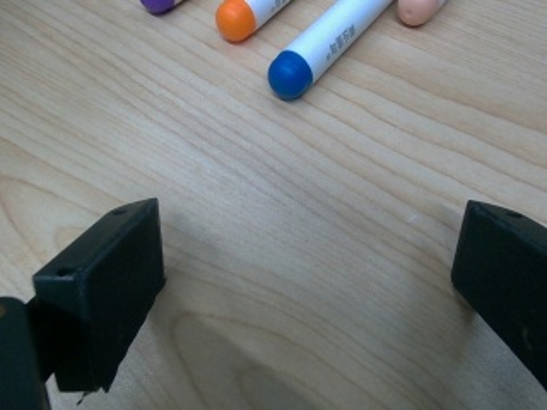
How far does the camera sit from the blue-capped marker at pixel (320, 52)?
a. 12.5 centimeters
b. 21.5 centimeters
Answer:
a
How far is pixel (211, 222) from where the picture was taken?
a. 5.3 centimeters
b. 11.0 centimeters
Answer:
b
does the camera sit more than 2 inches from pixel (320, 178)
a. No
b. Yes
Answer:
b
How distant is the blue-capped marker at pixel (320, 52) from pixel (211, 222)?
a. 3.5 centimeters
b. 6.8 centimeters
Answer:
b
